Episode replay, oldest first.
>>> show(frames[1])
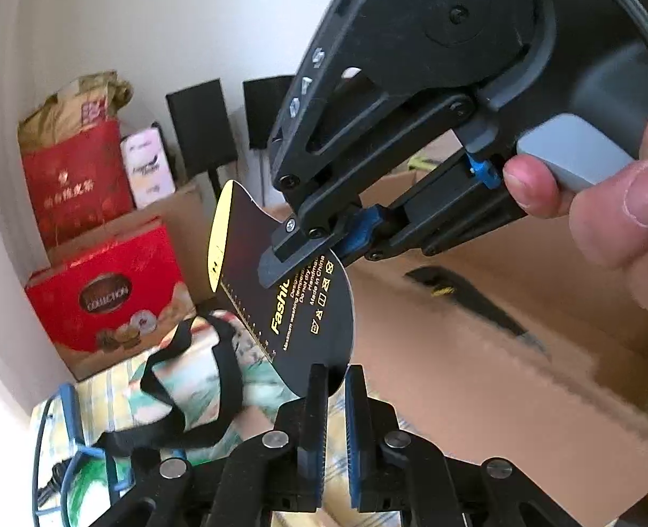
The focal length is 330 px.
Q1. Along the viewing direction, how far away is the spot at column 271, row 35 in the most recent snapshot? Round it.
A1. 93 cm

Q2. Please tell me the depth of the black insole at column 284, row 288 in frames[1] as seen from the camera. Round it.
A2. 15 cm

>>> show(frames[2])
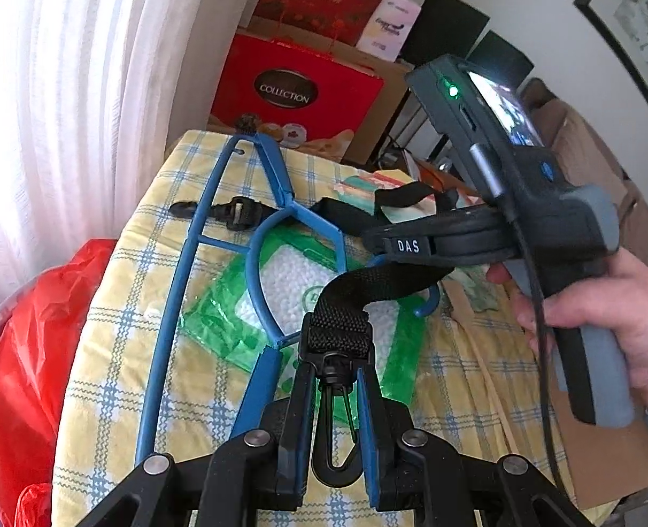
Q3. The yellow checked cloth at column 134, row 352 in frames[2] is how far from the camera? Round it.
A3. 15 cm

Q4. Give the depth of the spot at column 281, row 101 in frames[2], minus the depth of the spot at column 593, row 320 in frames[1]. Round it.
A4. 30 cm

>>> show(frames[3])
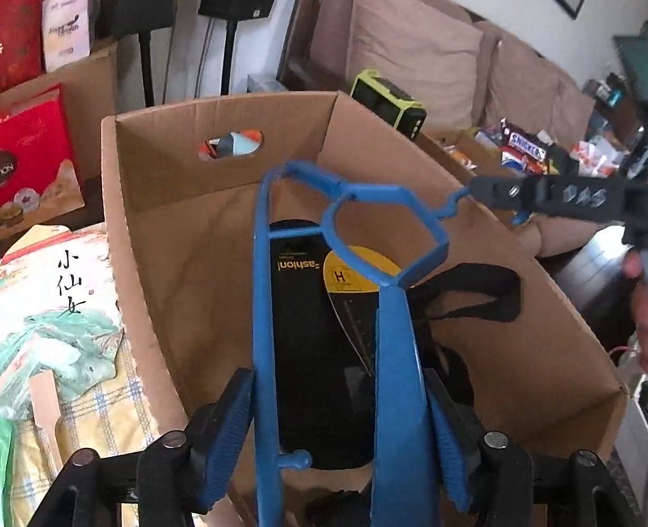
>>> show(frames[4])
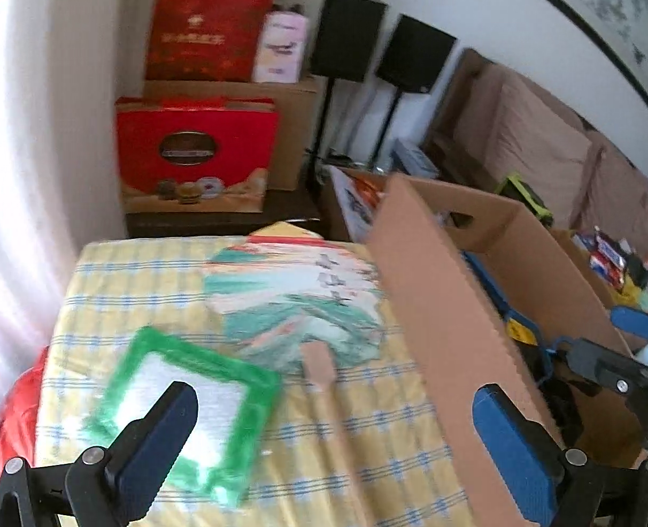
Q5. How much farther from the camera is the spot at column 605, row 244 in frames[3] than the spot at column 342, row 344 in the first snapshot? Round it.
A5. 179 cm

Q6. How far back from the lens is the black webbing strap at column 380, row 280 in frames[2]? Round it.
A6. 17 cm

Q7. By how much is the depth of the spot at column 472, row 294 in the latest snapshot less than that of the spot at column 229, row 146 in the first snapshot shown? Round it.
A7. 53 cm

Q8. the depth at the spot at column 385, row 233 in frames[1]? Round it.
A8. 13 cm

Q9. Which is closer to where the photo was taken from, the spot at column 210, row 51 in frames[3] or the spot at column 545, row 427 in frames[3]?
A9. the spot at column 545, row 427 in frames[3]

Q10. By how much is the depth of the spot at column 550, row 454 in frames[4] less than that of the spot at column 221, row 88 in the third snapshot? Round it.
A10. 79 cm

